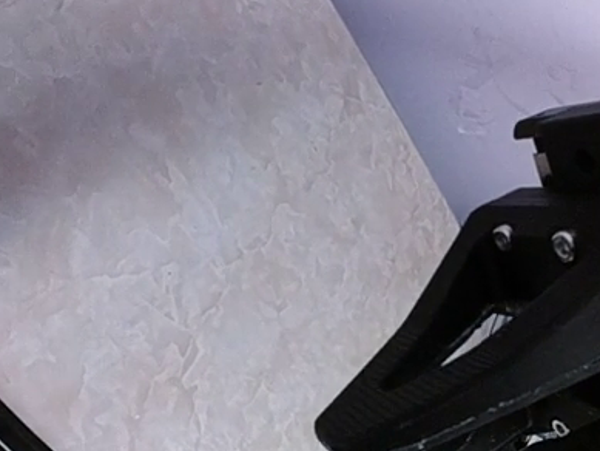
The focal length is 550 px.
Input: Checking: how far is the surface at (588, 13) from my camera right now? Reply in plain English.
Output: The distance between the camera and the surface at (588, 13) comes out to 49.1 cm.
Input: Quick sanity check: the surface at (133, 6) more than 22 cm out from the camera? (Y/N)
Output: Y
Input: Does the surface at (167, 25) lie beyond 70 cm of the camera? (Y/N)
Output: N
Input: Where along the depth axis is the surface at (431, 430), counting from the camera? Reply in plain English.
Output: The surface at (431, 430) has a depth from the camera of 8.6 cm.
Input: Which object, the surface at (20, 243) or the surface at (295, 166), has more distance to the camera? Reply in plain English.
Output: Comparing how far the surface at (20, 243) and the surface at (295, 166) are from the camera, the farther is the surface at (295, 166).
